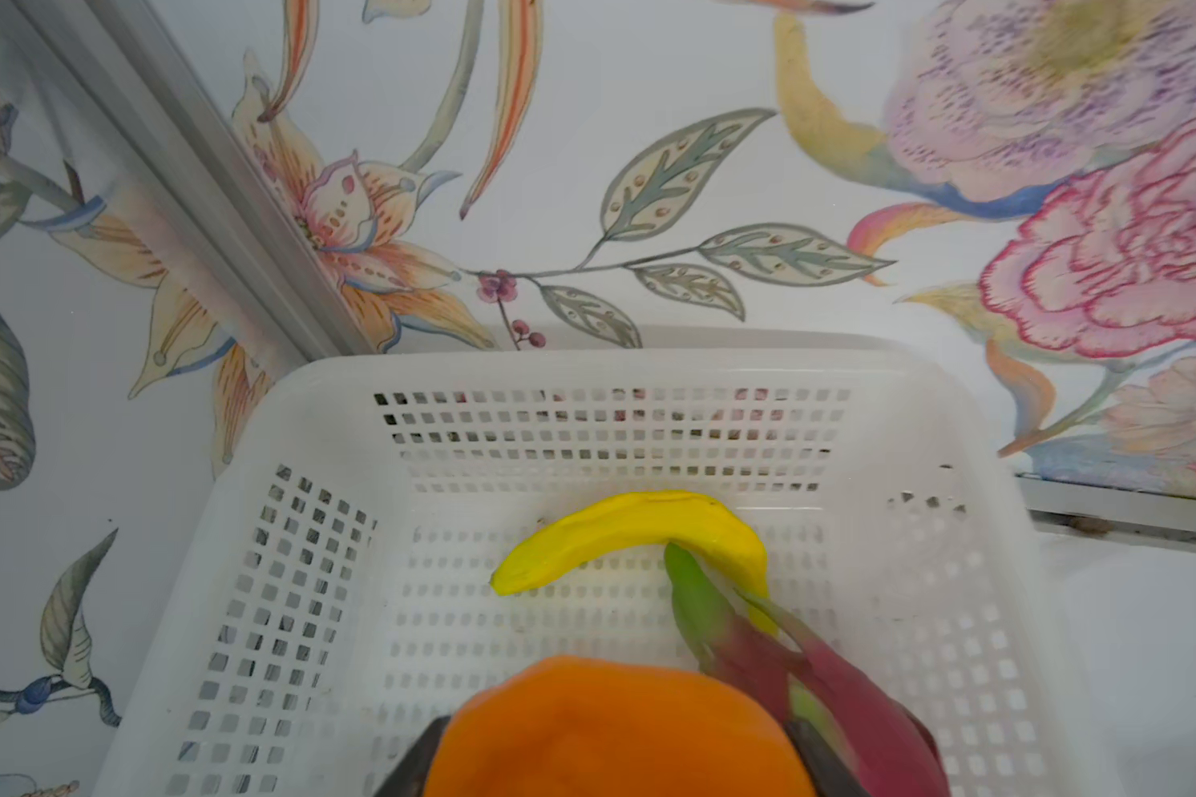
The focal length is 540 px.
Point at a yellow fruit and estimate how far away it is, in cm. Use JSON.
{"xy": [632, 520], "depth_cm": 29.8}
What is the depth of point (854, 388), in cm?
26.4
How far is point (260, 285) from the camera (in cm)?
29.9
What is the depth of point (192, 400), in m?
0.28
